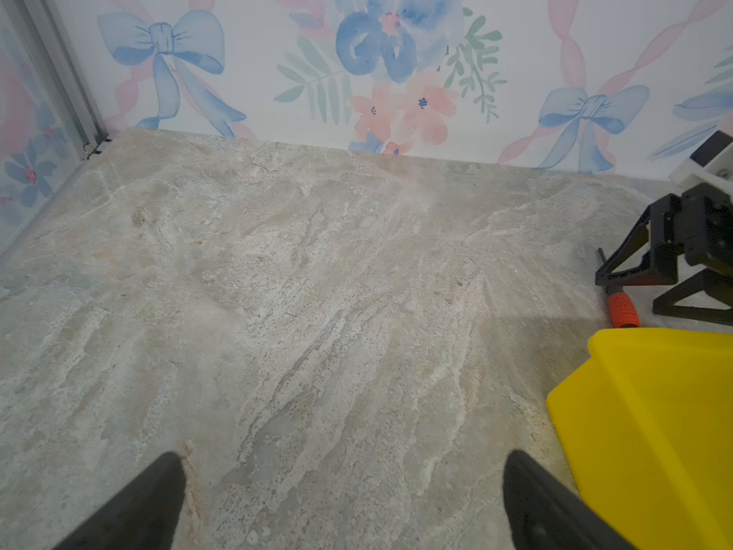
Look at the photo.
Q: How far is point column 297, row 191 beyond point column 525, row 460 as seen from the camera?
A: 301mm
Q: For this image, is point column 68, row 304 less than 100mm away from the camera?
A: Nope
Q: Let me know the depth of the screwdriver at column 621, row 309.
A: 326mm
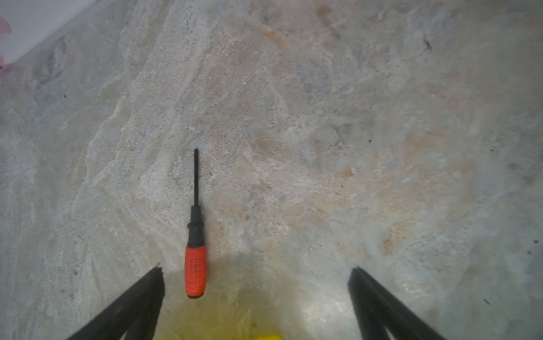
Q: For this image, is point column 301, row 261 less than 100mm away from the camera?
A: Nope
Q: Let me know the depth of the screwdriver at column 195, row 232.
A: 175mm
